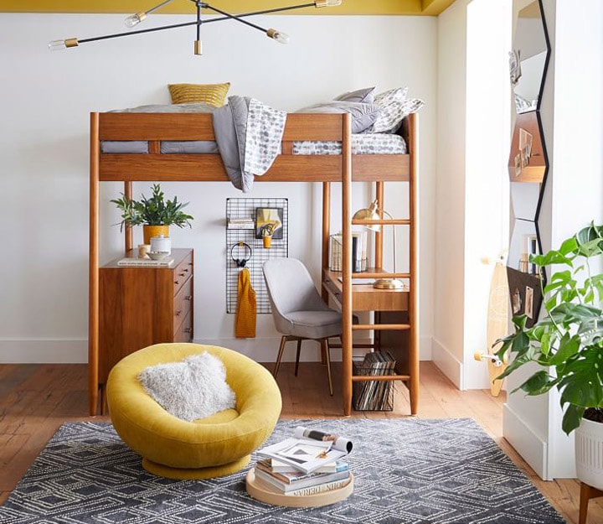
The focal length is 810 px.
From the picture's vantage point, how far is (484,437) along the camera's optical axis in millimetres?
4180

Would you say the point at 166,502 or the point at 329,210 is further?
the point at 329,210

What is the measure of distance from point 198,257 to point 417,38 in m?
2.29

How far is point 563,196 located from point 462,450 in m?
1.34

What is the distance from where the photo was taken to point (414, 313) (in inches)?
181

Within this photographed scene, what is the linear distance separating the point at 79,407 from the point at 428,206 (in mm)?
2901

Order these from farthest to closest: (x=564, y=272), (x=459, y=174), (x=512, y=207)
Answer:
(x=459, y=174) > (x=512, y=207) > (x=564, y=272)

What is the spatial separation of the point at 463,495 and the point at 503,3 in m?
3.19

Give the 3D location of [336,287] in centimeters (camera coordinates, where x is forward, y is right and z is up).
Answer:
(516, 22, -17)

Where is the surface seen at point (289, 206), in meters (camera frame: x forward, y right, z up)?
(6.01, -0.09, 0.41)

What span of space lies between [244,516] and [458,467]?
111cm

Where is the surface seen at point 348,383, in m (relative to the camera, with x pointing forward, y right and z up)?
(4.61, 0.27, -0.69)

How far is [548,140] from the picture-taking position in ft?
11.7

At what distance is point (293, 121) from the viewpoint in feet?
14.6

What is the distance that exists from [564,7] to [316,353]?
10.9 feet

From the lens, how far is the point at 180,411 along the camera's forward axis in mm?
3582

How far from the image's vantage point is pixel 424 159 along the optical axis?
19.7 ft

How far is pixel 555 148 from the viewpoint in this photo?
3525mm

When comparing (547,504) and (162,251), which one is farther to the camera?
(162,251)

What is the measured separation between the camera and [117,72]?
5.84m

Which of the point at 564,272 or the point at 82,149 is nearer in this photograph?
the point at 564,272

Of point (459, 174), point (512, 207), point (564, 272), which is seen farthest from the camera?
point (459, 174)

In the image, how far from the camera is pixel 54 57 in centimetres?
580
